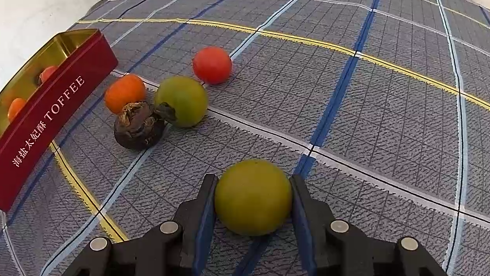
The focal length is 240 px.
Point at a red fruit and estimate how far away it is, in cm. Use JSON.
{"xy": [211, 63], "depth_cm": 17.8}
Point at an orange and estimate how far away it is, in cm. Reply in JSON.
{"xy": [127, 89], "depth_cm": 17.1}
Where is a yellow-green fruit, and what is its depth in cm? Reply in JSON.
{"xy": [253, 192], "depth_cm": 9.9}
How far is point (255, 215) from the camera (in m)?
0.096
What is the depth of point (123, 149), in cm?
16.4
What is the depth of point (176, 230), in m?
0.076
